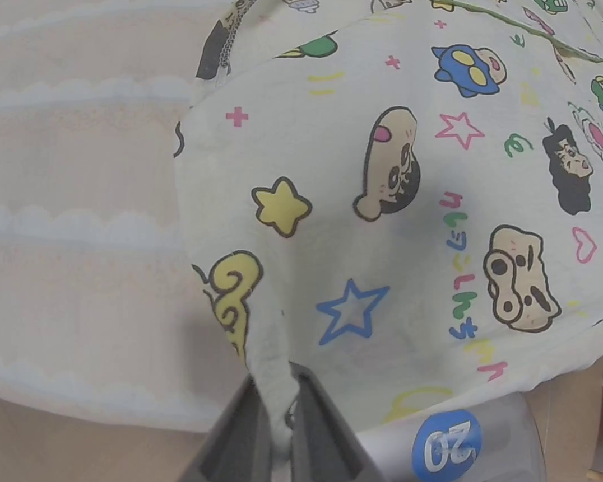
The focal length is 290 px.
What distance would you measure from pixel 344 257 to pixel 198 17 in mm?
162

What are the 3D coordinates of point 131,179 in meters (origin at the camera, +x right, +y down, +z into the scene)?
(-0.076, -0.027, 0.116)

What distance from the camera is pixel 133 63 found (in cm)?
12.6

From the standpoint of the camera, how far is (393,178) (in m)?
0.11

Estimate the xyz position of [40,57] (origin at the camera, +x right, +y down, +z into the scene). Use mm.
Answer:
(-165, -115, 120)

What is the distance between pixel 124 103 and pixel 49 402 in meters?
0.15

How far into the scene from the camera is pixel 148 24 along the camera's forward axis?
0.436 feet

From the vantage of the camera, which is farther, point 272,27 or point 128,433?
point 272,27

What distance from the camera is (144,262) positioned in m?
0.11

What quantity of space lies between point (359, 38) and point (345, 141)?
0.174 feet

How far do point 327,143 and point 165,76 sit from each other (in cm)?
9.7

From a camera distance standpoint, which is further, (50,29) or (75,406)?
(50,29)

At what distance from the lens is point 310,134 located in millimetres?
102

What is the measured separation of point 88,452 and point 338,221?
161mm

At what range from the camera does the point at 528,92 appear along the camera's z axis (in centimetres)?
13.7

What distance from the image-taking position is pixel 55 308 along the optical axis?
0.340ft

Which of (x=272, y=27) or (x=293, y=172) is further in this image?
(x=272, y=27)

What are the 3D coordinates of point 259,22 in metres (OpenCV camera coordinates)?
(-0.021, -0.115, 0.128)

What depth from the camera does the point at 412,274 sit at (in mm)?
107

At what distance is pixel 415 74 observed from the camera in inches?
4.69

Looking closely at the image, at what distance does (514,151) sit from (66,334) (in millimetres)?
229
